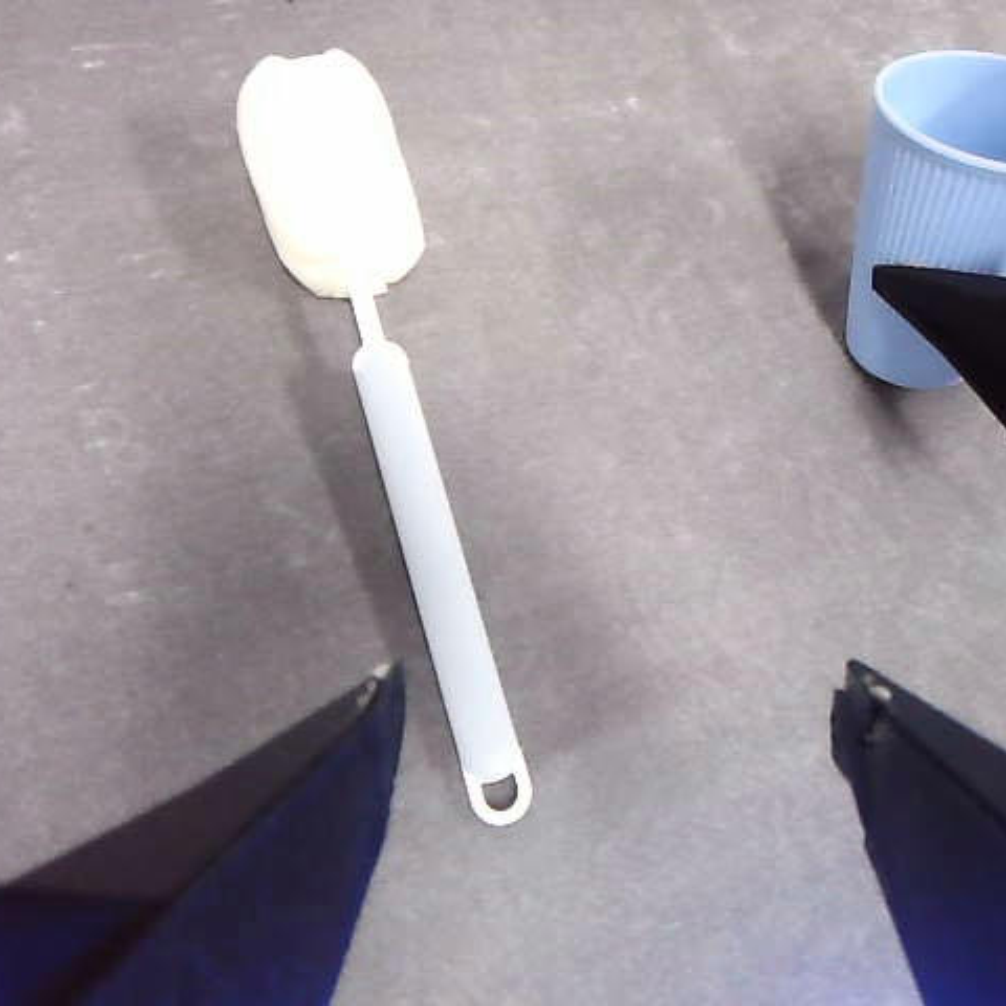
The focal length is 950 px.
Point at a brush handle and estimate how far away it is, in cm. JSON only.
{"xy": [428, 535], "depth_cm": 30.9}
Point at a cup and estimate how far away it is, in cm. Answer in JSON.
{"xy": [996, 130], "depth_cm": 36.9}
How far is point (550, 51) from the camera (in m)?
0.453
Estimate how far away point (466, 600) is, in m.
0.306
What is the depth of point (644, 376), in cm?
38.3
